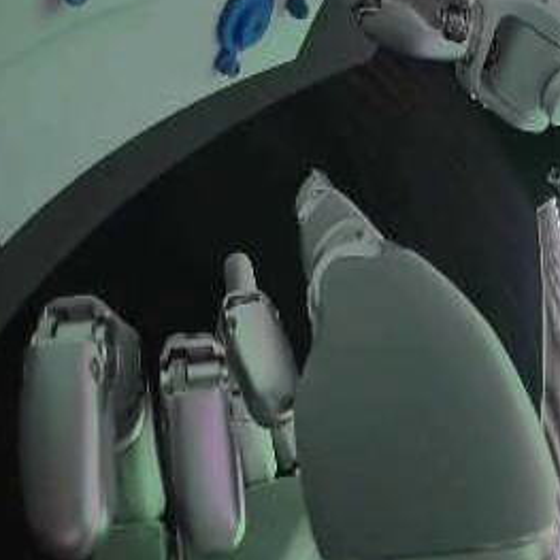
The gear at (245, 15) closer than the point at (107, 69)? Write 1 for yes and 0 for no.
0
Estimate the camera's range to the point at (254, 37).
about 24.2 cm
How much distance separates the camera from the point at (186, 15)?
about 18.4 cm
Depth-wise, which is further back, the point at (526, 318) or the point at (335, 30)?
the point at (526, 318)
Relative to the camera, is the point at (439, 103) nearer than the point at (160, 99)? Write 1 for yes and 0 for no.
0
